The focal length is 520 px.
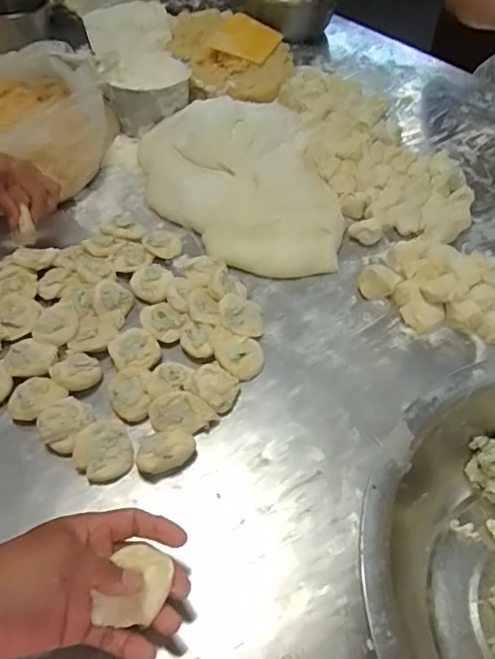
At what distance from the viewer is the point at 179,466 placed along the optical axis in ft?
1.695

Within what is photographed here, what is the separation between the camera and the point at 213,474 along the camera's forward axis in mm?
516

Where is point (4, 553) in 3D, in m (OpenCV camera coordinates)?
(-0.166, 0.153, 0.366)

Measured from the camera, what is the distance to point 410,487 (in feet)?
1.538

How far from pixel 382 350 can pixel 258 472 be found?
0.715 feet

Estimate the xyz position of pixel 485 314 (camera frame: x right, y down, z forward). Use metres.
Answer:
(0.295, -0.019, 0.627)

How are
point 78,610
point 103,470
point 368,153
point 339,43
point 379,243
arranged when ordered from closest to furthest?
1. point 78,610
2. point 103,470
3. point 379,243
4. point 368,153
5. point 339,43

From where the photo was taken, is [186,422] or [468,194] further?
[468,194]

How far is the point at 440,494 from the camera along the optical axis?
0.481 meters

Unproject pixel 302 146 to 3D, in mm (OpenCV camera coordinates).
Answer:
(90, -299, 837)

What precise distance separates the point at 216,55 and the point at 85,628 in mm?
1032

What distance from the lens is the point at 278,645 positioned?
42.5cm

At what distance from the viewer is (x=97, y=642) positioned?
0.396 meters

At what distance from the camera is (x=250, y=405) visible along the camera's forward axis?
57.1 centimetres

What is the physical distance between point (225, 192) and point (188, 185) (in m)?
0.062

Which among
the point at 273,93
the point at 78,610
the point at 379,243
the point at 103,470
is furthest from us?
the point at 273,93

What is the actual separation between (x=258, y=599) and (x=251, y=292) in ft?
1.183

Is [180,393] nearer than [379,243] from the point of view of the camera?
Yes

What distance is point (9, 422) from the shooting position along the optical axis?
553mm

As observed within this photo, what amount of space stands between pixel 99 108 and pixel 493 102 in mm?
784

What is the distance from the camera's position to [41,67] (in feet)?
2.879

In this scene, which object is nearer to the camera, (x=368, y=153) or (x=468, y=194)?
(x=468, y=194)

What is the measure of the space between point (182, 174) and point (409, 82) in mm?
628
